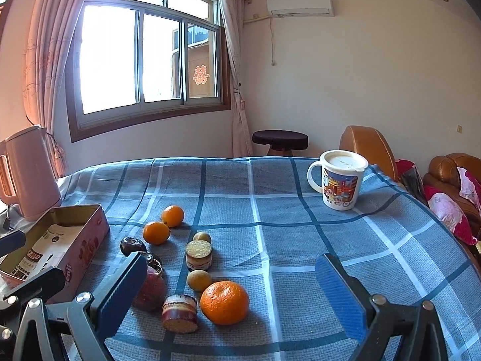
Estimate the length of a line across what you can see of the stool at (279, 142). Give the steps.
Physical size ~ 55.9 cm
Edges: (254, 142), (308, 142)
Apparent size = 308 - 254 = 54 px
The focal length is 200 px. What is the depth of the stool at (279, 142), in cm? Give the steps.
Distance = focal length * physical size / apparent size = 200 * 55.9 / 54 = 207.0 cm
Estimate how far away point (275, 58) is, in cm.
205.8
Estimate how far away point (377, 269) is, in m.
0.216
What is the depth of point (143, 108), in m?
1.410
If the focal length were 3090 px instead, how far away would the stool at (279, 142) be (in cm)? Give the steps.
Distance = focal length * physical size / apparent size = 3090 * 55.9 / 54 = 3198.7 cm
